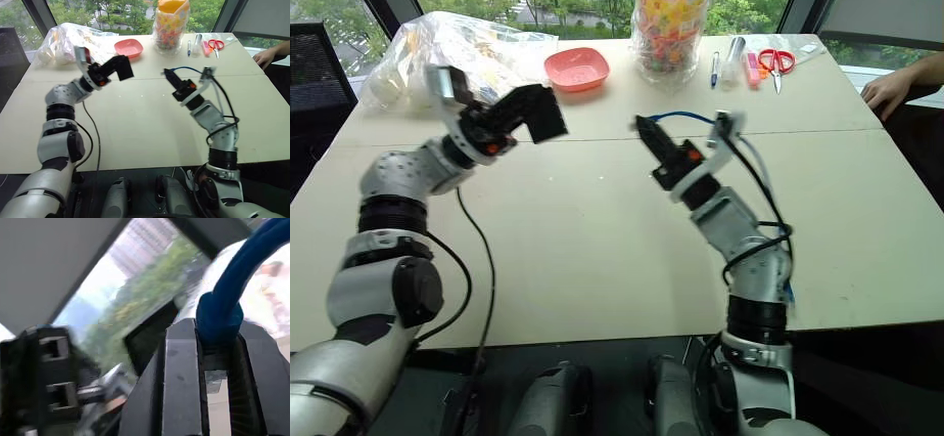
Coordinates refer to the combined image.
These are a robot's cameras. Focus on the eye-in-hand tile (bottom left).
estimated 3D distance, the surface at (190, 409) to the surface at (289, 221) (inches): 1.5
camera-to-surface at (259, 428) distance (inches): 2.5
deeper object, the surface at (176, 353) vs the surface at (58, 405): surface at (58, 405)
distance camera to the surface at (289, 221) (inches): 2.4
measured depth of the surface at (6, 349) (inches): 9.5
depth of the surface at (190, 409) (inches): 2.5
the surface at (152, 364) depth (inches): 3.0
